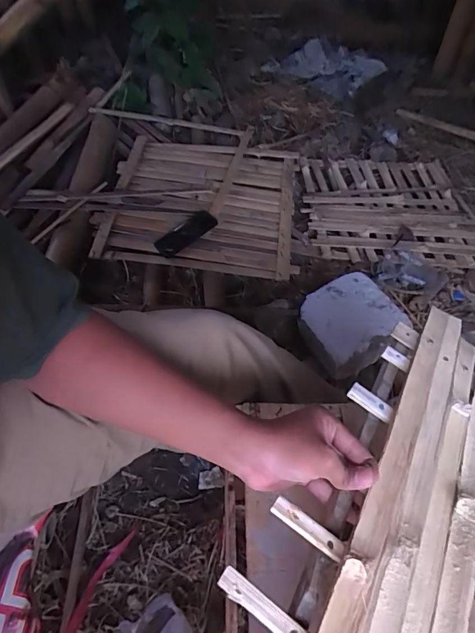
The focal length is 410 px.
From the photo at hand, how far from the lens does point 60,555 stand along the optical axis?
0.688 meters

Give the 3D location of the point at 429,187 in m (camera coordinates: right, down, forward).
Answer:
(0.627, -0.421, 1.324)

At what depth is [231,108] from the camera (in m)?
1.489

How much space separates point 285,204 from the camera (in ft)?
3.543

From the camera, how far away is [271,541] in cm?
41.7

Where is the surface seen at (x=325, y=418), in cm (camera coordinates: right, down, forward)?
(8.5, 9.8, 39.2)

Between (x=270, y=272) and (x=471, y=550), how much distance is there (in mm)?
699

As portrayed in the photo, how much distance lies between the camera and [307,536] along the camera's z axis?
349 millimetres

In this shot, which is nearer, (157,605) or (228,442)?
(228,442)

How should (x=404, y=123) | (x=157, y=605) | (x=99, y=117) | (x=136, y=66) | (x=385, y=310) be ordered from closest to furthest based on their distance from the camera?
(x=157, y=605), (x=385, y=310), (x=99, y=117), (x=136, y=66), (x=404, y=123)

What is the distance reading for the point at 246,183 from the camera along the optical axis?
3.753 feet

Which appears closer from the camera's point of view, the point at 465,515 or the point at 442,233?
the point at 465,515

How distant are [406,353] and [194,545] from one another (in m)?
0.484

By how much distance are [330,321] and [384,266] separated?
1.040 feet

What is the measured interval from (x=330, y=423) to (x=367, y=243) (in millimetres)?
852

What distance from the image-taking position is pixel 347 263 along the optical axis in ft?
3.625

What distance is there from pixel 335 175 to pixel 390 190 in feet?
0.605

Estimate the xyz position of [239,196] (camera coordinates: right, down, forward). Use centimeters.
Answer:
(0.5, -33.0, 111.6)

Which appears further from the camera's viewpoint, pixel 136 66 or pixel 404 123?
pixel 404 123

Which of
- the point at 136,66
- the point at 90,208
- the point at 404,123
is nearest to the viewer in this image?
the point at 90,208

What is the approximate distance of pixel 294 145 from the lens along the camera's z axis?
1366 mm

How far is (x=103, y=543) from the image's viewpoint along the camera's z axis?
2.280ft

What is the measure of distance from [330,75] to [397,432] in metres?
1.720
